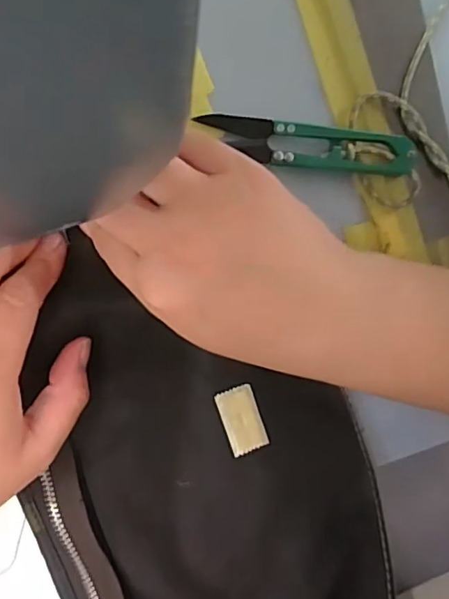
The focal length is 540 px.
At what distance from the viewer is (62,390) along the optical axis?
9.10 inches

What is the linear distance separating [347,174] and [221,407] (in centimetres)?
13.1

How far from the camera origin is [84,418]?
24.8cm

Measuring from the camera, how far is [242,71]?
0.906 feet

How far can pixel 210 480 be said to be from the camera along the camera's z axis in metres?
0.255

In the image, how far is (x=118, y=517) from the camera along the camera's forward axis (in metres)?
0.247

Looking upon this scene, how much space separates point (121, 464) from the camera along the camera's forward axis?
0.251 meters

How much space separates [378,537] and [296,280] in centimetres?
13.8

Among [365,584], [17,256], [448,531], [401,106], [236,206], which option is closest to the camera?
[236,206]

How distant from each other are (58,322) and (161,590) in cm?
13.6

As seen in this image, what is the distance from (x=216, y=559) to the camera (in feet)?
0.829

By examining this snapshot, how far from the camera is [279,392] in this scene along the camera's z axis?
0.261m

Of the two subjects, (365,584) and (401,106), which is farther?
(401,106)

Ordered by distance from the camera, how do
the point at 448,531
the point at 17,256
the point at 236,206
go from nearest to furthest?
1. the point at 236,206
2. the point at 17,256
3. the point at 448,531

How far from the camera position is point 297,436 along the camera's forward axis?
26.2 cm

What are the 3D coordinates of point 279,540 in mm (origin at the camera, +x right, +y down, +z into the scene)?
(27, 118, 260)

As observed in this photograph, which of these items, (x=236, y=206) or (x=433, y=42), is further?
(x=433, y=42)

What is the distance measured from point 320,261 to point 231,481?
0.114 m

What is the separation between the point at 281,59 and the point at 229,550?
241 millimetres

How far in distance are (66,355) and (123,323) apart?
0.030 metres

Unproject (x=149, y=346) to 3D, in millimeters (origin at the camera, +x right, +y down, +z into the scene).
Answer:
(-35, 22, 255)

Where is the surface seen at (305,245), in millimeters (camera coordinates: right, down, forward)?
(31, -21, 215)

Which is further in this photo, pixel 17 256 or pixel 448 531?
pixel 448 531
